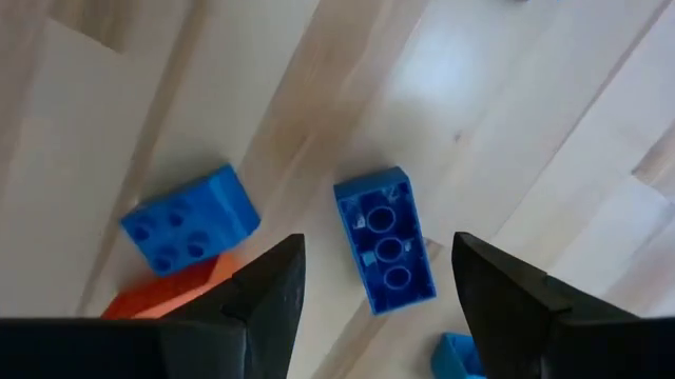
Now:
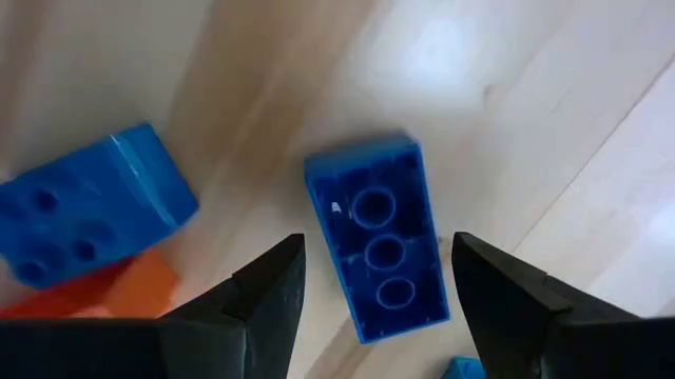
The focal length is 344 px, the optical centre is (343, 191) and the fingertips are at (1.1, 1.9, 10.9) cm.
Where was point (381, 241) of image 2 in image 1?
[386, 241]
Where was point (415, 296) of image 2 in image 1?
[410, 280]
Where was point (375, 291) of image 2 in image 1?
[383, 276]
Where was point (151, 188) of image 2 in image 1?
[233, 210]
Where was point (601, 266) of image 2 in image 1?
[560, 250]
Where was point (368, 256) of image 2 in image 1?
[378, 252]
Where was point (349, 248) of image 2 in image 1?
[365, 247]
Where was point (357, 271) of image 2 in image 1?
[370, 262]
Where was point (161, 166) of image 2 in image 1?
[237, 195]
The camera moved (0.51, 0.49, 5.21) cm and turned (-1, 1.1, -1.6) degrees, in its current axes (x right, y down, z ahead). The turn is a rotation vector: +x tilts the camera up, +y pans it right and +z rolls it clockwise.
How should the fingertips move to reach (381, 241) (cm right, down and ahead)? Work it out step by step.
Match in image 1: (386, 241)
Lens distortion: small
With the camera's turn undone = (386, 241) rotated by (1, -1.1, 1.6) degrees = (378, 236)
Disparity in y = 236 - 241 = -5 px, too small to triangulate
Depth by eye ~ 10.6 cm
Right of the camera = (x - centre x) * depth / focal length = (381 - 343) * 10.6 / 344 = 1.2 cm
Down from the camera = (y - centre y) * depth / focal length = (241 - 191) * 10.6 / 344 = 1.5 cm
Offset = (right, down, depth) - fingertips = (1.2, 1.5, 10.6) - (1.1, 1.9, 10.9) = (0.1, -0.4, -0.3) cm
Between the fingers? yes
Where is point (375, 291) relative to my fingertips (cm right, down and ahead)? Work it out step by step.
Match in image 1: (383, 276)
Lens distortion: small
With the camera's turn undone = (383, 276) rotated by (1, -1.1, 1.6) degrees = (374, 270)
Disparity in y = 270 - 291 = -21 px
Pixels from centre = 270 - 191 = 79 px
Depth = (focal length * move down - pixels from centre * move ahead) / disparity = (344 * 0.49 - 79 * 5.21) / (-21) = (168.56 - 411.59) / (-21) = -243.03 / (-21) = 11.6 cm
Right of the camera = (x - centre x) * depth / focal length = (375 - 343) * 11.6 / 344 = 1.1 cm
Down from the camera = (y - centre y) * depth / focal length = (291 - 191) * 11.6 / 344 = 3.4 cm
Offset = (right, down, depth) - fingertips = (1.1, 3.4, 11.6) - (1.1, 1.9, 10.9) = (0.0, 1.5, 0.7) cm
Between the fingers? maybe
